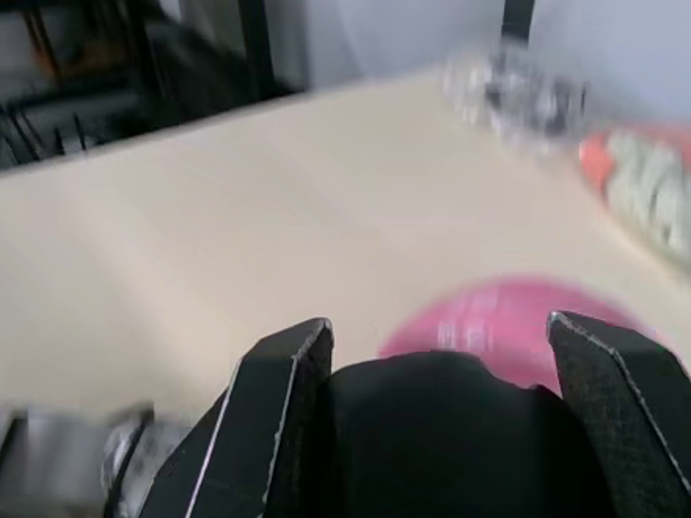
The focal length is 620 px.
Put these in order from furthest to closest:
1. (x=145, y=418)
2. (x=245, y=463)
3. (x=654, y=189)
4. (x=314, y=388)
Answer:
(x=654, y=189) > (x=145, y=418) > (x=314, y=388) > (x=245, y=463)

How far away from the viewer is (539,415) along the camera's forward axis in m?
0.080

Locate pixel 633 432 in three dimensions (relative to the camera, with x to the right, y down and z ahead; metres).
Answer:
(0.032, 0.019, 0.064)

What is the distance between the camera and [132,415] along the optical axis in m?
0.346

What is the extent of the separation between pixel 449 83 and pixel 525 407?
833 millimetres

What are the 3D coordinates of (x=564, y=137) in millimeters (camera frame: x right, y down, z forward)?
(265, -147, 736)

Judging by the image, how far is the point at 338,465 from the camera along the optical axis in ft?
0.236

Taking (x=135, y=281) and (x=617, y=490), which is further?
(x=135, y=281)

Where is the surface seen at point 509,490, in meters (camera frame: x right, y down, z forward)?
(0.019, 0.027, 0.068)

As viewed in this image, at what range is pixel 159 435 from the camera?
32.5 centimetres

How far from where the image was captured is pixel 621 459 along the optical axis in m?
0.067

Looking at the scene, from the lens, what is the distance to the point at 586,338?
0.080 meters

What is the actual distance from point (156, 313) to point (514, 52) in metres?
0.579

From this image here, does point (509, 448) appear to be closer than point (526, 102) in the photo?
Yes

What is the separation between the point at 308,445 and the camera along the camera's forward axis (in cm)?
7.5

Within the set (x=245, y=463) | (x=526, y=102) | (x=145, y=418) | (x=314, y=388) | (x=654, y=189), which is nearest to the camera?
(x=245, y=463)

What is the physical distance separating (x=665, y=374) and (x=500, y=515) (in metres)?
0.025

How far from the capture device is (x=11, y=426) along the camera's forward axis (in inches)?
12.70

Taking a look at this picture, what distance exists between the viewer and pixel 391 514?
6.5 centimetres

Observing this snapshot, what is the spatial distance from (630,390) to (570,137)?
730mm

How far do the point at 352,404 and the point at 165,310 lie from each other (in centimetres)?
51.8

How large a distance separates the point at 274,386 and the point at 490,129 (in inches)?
31.57
